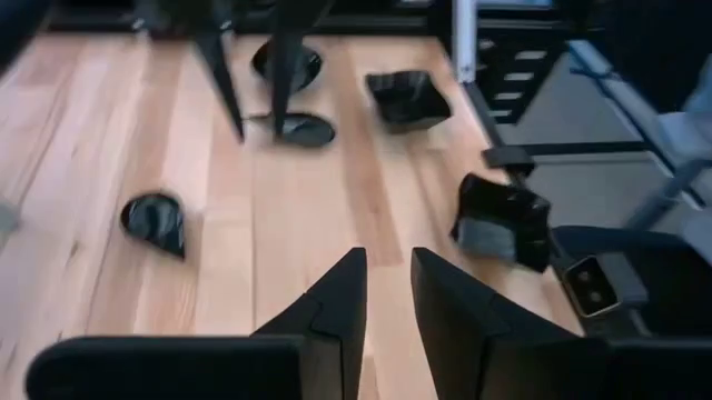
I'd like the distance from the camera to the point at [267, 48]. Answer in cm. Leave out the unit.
45.0

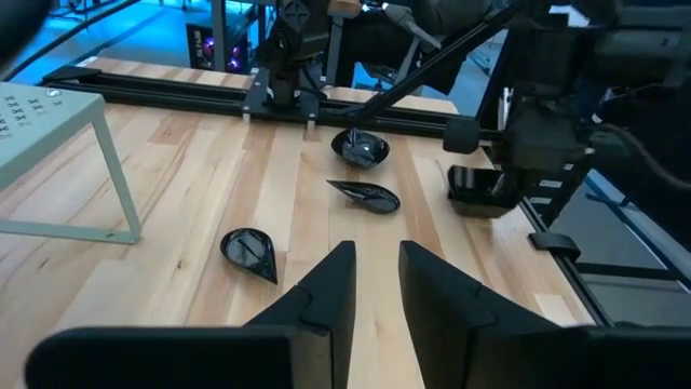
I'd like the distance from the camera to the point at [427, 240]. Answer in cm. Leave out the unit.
41.9

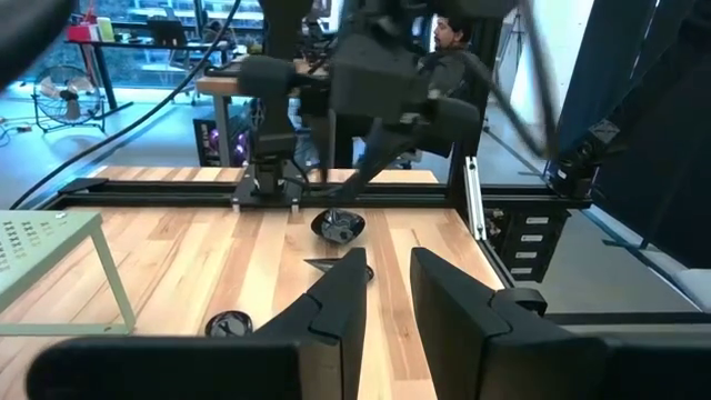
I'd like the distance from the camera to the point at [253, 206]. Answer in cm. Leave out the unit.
66.7

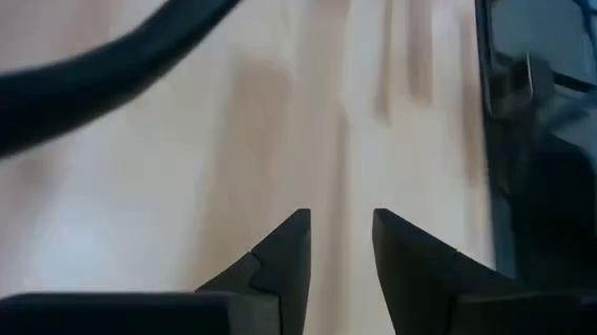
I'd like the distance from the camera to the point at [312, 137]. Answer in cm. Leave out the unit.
27.5

